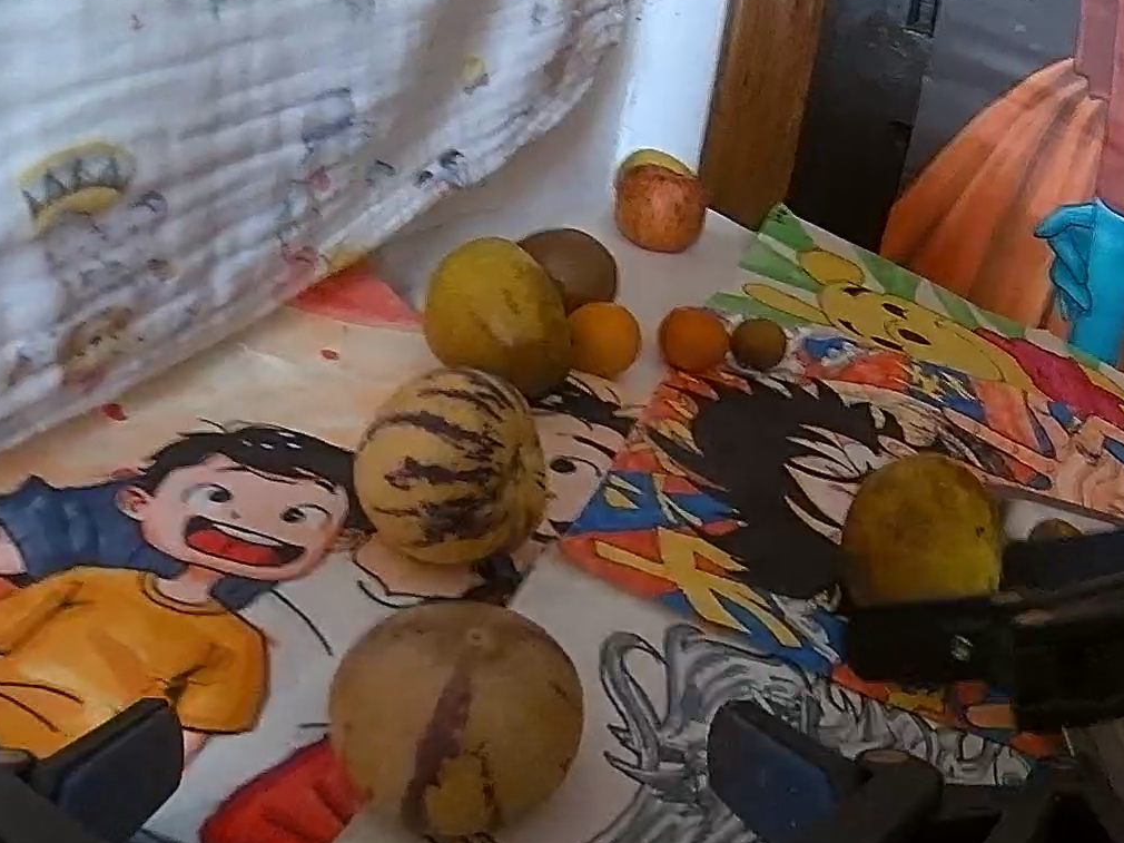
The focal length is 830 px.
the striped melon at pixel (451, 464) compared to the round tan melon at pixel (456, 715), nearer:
the round tan melon
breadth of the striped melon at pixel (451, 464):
2.0 inches
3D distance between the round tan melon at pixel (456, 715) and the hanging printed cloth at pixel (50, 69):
6.2 inches
